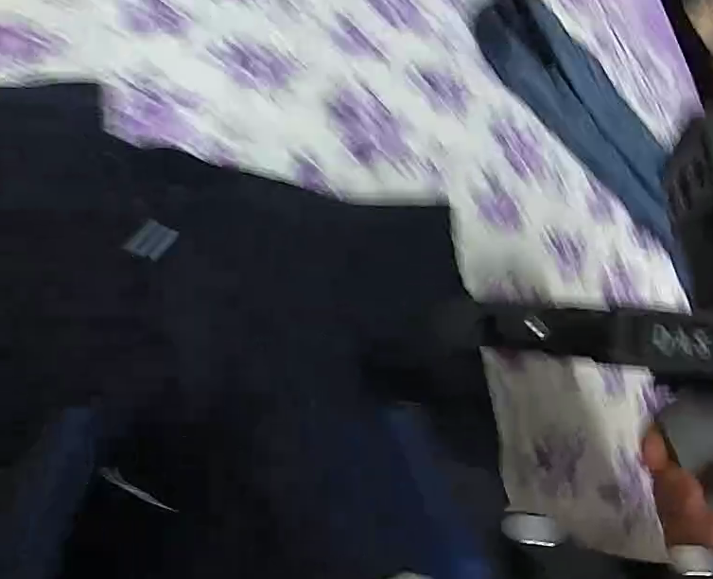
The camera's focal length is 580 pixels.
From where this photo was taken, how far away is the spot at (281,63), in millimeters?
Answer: ~364 mm
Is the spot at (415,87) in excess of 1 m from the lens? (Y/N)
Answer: N
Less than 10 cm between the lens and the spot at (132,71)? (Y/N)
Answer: N
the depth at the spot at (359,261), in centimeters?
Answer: ~30.4 cm
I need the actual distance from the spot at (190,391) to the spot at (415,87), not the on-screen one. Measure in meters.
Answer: ~0.302 m
